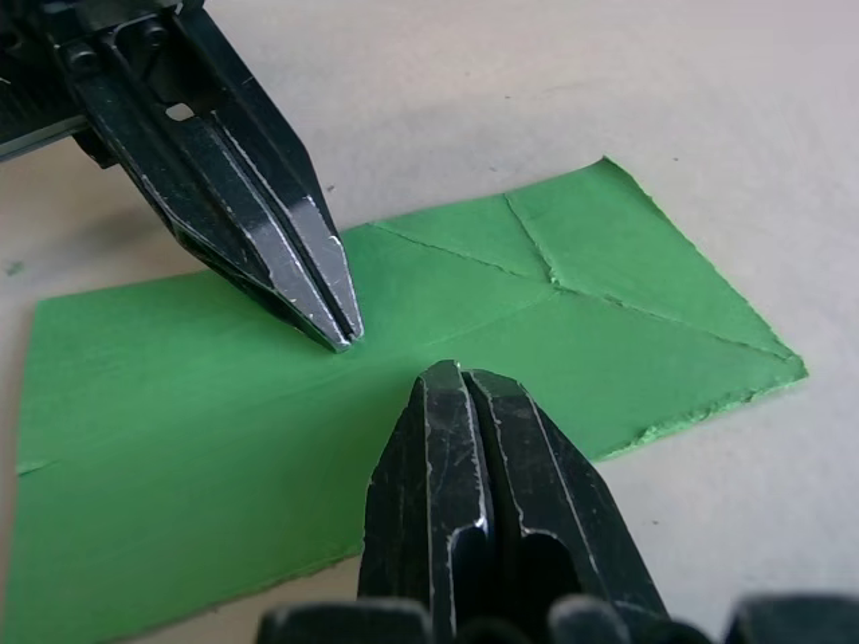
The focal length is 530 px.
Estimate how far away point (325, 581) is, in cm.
8.3
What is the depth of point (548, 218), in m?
0.13
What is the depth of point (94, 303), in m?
0.12
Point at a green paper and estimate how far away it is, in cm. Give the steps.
Location: (201, 446)
Edge pixels: (19, 485), (744, 302)
Size in pixels = √((744 − 19)² + (485 − 302)²) = 748 px
True size ≈ 14.9 cm
Distance = focal length × true size / size in pixels = 530 × 14.9 / 748 = 10.6 cm
